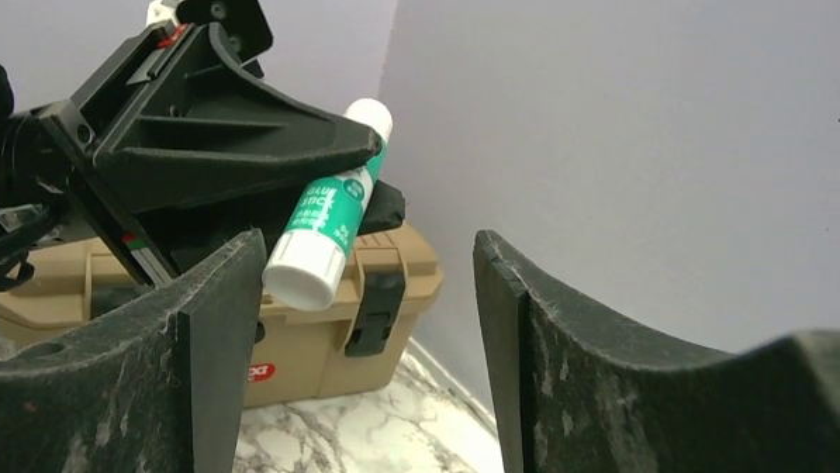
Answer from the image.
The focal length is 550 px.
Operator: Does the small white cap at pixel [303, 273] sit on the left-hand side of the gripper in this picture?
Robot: yes
